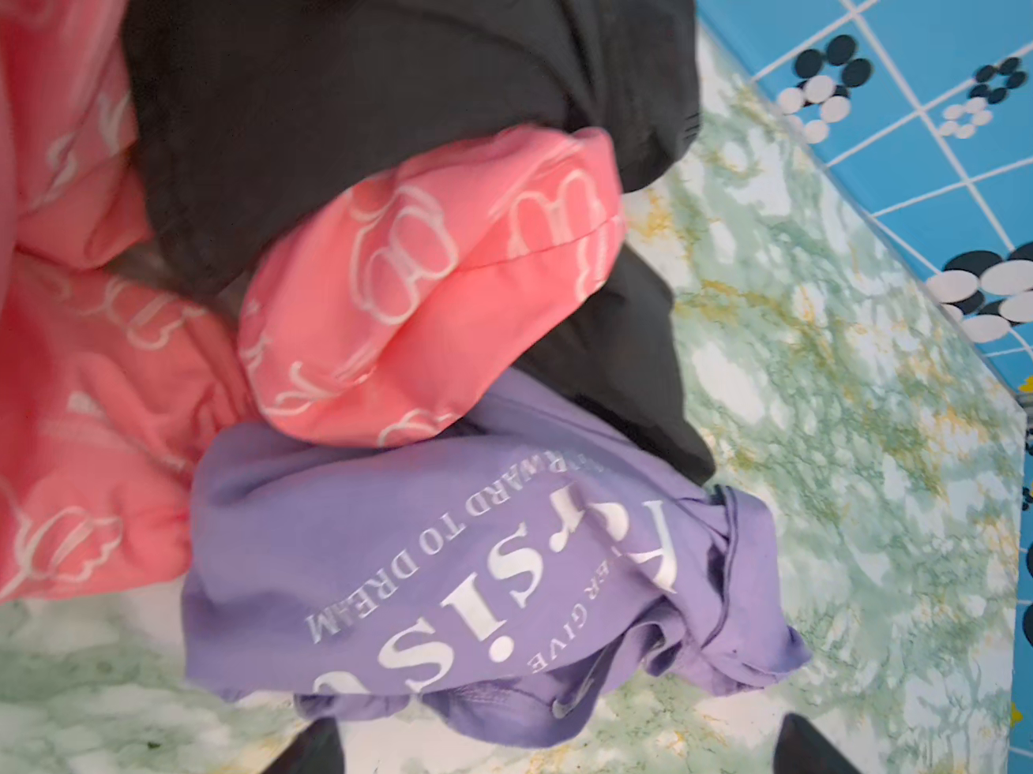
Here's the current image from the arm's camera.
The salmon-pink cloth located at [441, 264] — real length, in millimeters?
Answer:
About 151 mm.
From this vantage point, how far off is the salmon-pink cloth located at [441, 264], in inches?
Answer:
About 6.8 in.
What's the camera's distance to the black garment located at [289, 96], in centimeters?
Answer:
About 17.6 cm.
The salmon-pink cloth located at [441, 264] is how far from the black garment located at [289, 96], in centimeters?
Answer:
About 7.5 cm.
